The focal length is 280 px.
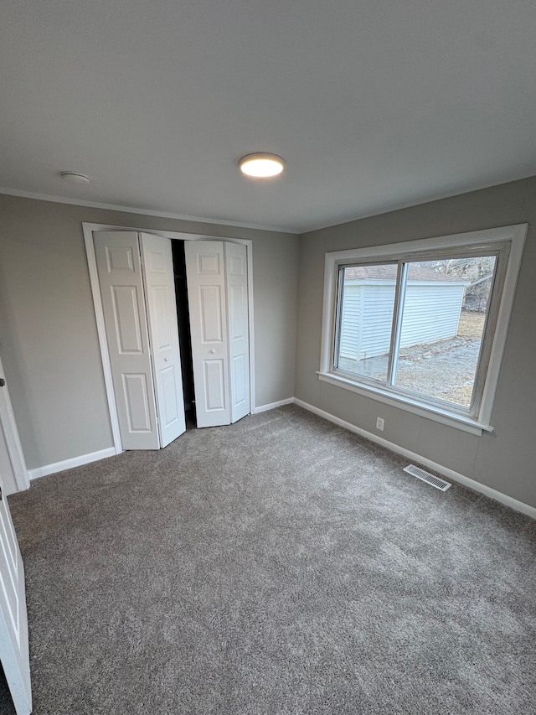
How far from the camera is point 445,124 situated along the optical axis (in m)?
1.27

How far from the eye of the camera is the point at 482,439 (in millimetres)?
2232

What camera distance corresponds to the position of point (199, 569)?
166 cm

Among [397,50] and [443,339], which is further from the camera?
[443,339]

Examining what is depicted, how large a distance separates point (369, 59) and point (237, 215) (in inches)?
82.2

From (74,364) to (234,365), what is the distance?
1.56m

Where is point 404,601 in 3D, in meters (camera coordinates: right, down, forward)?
(0.72, 1.29, 1.50)

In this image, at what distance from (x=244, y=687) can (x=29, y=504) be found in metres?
2.04

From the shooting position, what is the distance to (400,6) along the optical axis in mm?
740

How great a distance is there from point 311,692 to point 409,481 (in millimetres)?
1666

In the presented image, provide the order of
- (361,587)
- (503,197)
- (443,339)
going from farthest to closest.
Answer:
(443,339)
(503,197)
(361,587)

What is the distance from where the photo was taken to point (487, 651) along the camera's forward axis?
4.22 ft

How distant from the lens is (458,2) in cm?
73

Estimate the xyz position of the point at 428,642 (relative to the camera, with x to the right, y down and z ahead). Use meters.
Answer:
(0.75, 1.33, 1.32)

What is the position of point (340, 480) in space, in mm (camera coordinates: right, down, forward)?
(625, 1063, 2439)

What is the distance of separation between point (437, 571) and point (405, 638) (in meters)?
0.47

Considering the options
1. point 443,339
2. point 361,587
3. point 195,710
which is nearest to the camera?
point 195,710

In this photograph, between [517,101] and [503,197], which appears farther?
[503,197]

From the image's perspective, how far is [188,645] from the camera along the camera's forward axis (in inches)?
51.3

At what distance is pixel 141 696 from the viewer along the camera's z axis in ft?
3.73

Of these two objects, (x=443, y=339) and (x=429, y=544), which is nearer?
(x=429, y=544)

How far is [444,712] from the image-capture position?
3.61 feet

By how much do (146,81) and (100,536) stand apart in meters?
2.46
